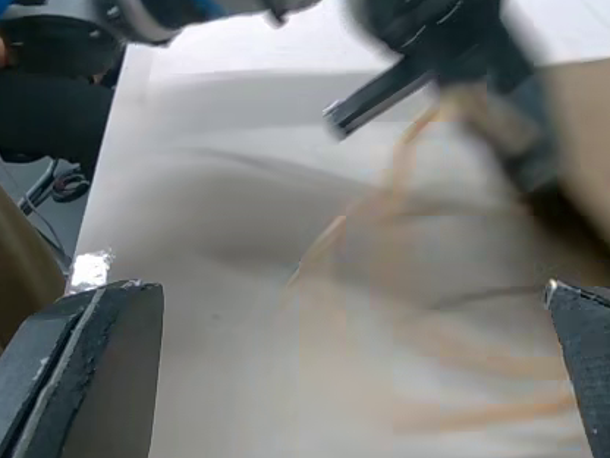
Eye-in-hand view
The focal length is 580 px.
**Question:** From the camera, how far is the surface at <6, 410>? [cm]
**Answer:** 6.0 cm

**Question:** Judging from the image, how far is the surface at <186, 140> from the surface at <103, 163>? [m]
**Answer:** 0.060 m

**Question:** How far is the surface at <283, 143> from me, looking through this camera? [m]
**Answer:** 0.361 m

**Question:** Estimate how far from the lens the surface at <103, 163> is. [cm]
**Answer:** 38.8 cm

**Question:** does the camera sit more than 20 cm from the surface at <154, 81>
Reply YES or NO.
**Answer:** YES

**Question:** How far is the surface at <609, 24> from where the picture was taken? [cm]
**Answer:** 40.8 cm

